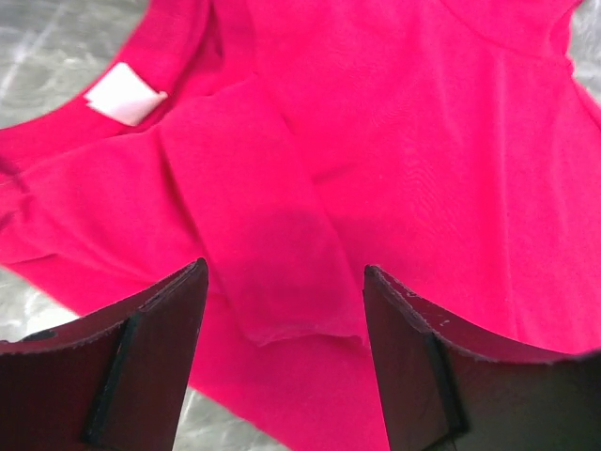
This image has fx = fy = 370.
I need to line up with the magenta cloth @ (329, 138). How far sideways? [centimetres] 2.3 cm right
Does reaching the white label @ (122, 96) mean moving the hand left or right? left
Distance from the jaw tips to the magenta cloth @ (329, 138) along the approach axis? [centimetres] about 10.4 cm
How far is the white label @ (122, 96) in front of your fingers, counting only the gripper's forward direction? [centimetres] about 8.0 cm
